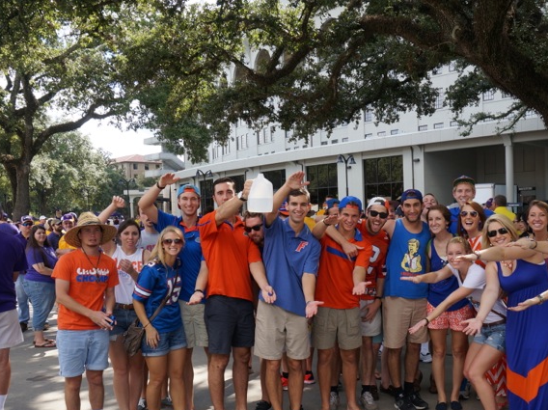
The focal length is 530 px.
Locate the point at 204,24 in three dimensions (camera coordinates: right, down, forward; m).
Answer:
(-1.52, -3.92, 11.53)

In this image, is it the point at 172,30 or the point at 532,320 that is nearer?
the point at 532,320

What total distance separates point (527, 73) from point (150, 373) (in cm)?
881

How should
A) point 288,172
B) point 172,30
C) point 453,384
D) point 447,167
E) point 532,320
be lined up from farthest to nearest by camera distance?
point 288,172 → point 447,167 → point 172,30 → point 453,384 → point 532,320

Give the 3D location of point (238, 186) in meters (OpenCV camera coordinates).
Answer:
(-3.10, -1.62, 46.65)

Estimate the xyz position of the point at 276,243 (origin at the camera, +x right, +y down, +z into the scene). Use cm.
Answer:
(2, 33, 449)

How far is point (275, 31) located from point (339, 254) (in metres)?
7.89

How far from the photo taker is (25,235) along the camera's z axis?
9647 millimetres

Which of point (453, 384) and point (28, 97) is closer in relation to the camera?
point (453, 384)

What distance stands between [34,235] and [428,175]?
2733cm

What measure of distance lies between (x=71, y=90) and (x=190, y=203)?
1728cm

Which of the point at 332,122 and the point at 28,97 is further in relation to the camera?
the point at 28,97

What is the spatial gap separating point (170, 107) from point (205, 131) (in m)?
3.62

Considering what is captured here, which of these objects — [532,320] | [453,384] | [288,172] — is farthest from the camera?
[288,172]

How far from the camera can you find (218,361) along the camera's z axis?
14.4 feet

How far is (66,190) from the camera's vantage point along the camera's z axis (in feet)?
154

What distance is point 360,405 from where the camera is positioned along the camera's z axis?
4950mm

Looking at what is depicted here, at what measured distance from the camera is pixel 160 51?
433 inches

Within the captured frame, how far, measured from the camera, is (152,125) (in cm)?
2031

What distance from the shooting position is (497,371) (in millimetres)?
4761

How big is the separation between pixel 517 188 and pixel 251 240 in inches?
1160

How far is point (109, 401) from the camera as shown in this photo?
5305mm

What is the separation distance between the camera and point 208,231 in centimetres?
441
